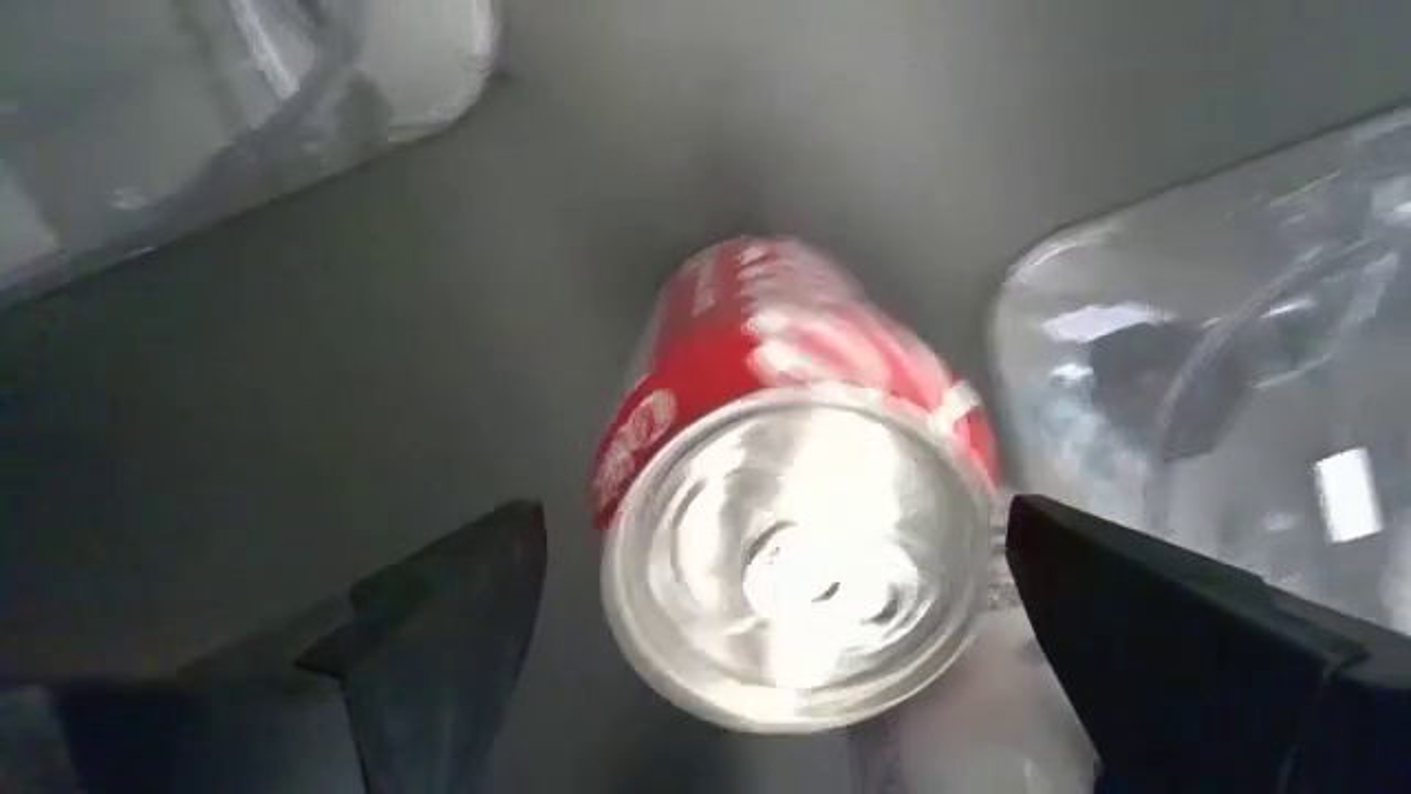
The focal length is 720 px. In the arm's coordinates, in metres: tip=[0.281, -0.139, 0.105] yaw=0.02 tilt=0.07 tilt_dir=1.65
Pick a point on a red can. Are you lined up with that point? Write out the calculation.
Red can: at (777, 387)
Spot straight below the gripper: (776, 520)
Offset right in the picture: about -0.002 m
Offset up in the picture: about 0.025 m
Picture right, in the arm's axes = (cos(yaw), sin(yaw)) = (cos(0.02), sin(0.02)) = (1.000, 0.020)
Picture up, in the arm's axes = (-sin(yaw), cos(yaw)) = (-0.020, 1.000)
Move = offset right * picture right + offset up * picture up = -0.002 * (1.000, 0.020) + 0.025 * (-0.020, 1.000) = (-0.003, 0.025) m
Goal = tip + move = (0.281, -0.139) + (-0.003, 0.025) = (0.278, -0.114) m
Length of the move = sqrt((-0.003)^2 + 0.025^2) = 0.025 m
Lined up (within 0.02 m)? 0.025 >= 0.02, so no
